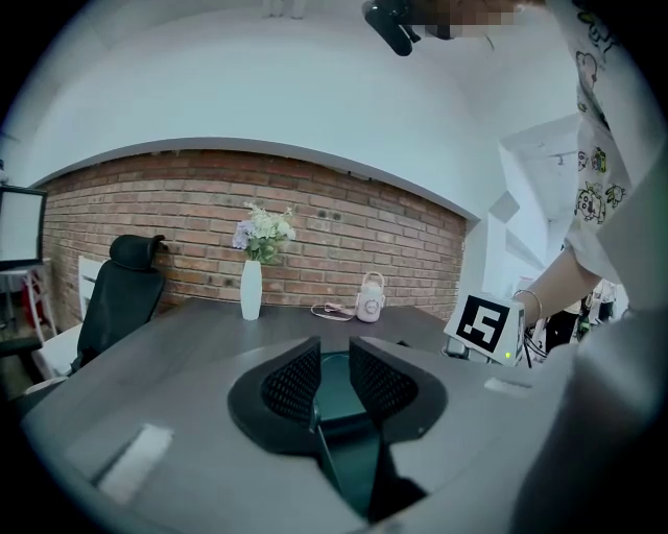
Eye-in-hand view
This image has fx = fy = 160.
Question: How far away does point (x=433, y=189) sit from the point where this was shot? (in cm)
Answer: ~71.7 cm.

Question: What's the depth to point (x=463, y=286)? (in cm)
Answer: ~101.2 cm.

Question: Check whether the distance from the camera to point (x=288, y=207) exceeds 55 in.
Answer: No.

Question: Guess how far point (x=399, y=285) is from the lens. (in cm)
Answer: ~86.1 cm.

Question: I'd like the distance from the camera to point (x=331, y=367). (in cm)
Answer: ~25.2 cm.

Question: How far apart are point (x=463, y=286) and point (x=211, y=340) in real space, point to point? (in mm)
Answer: ~1483 mm.

